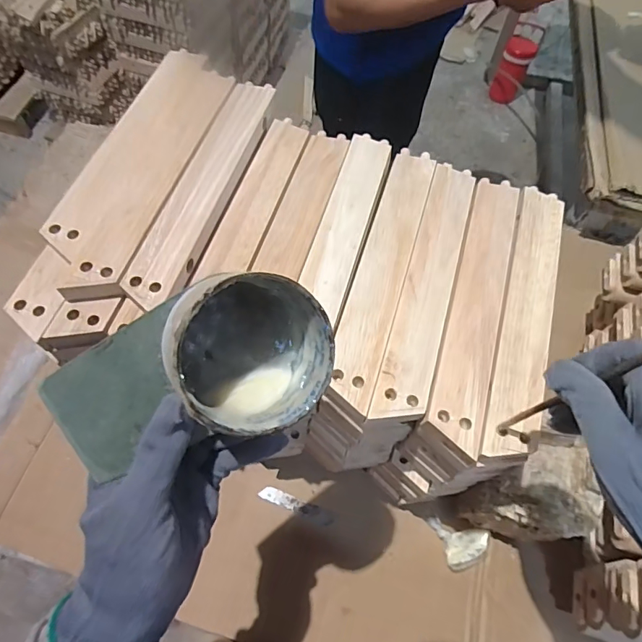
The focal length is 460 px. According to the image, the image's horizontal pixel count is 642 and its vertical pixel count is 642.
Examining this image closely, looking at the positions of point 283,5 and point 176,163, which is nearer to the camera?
point 176,163

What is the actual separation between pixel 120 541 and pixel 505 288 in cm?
36.1

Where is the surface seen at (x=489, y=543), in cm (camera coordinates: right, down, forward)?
(20.9, 27.6, 57.3)

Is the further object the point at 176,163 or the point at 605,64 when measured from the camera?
the point at 605,64

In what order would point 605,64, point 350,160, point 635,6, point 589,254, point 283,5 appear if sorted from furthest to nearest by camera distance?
point 283,5 > point 635,6 > point 605,64 > point 589,254 > point 350,160

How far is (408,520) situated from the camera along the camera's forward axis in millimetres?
583

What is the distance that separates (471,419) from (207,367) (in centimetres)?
21.6

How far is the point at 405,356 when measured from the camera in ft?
1.27

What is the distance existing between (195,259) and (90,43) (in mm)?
1736

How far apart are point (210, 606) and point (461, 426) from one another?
0.46m

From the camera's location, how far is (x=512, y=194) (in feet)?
1.58

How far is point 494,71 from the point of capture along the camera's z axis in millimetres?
2313

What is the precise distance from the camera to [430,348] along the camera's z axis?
394mm

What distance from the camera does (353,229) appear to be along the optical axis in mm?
449

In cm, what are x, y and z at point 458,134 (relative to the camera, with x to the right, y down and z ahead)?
(63.9, -86.8, 215.1)

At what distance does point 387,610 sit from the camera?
538mm

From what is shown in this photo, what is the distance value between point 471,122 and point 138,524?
7.703 ft

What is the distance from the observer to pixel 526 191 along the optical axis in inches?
19.22

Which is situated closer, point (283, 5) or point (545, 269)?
point (545, 269)

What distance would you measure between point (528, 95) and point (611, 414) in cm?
244.0

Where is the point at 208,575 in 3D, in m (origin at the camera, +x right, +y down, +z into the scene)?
(-0.148, 0.336, 0.609)

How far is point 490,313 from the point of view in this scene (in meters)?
0.41

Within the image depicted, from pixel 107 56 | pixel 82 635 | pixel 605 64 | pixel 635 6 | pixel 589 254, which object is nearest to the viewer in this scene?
pixel 82 635
